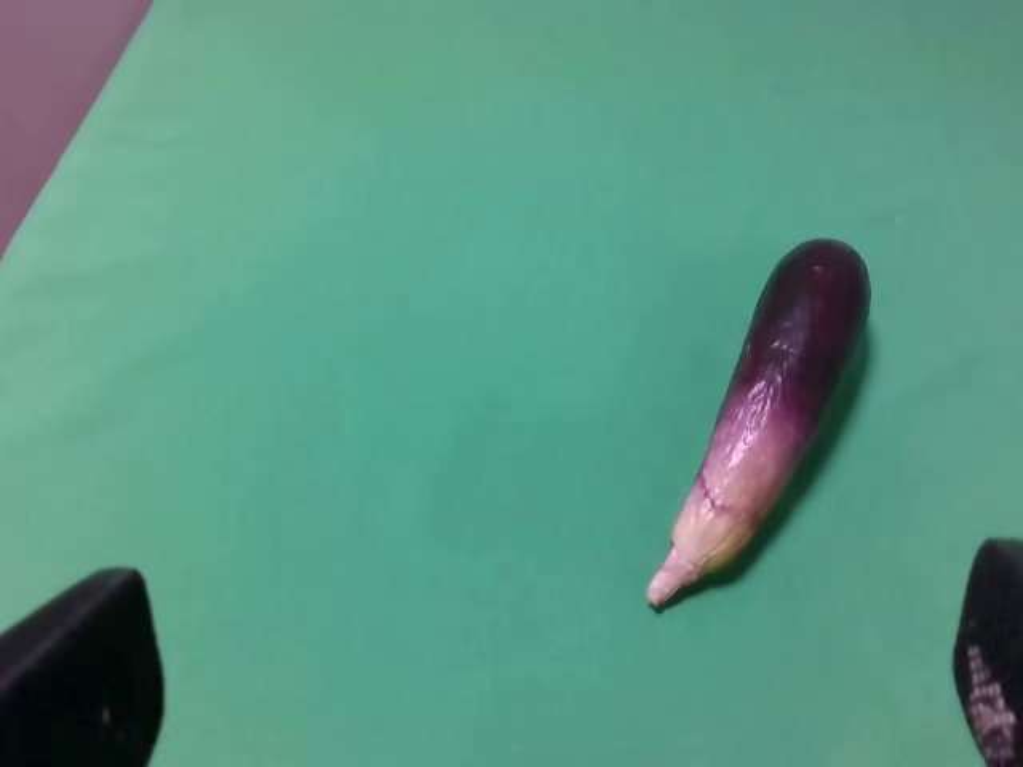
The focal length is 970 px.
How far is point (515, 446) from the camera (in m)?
0.38
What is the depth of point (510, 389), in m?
0.39
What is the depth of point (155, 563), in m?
0.35
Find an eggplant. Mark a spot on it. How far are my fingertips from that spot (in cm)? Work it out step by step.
Where the fingertips would meet: at (546, 625), depth ≈ 12.4 cm
Eggplant: at (808, 323), depth ≈ 36.9 cm
Ahead = object depth - fingertip depth = 36.9 - 12.4 = 24.5 cm
Right of the fingertips ≈ 10.6 cm
Down from the fingertips ≈ -5.5 cm
Straight-line distance = sqrt(ahead^2 + right^2 + down^2) = sqrt(24.5^2 + 10.6^2 + (-5.5)^2) = 27.3 cm
